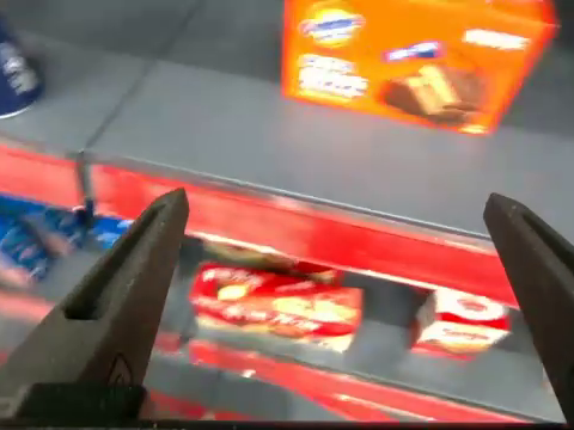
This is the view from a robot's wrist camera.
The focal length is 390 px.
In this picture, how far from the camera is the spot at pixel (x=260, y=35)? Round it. I'd estimate 40 cm.
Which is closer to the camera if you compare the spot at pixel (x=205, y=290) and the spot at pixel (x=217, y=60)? The spot at pixel (x=217, y=60) is nearer the lens.
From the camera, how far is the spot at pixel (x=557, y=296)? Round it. About 8 cm.
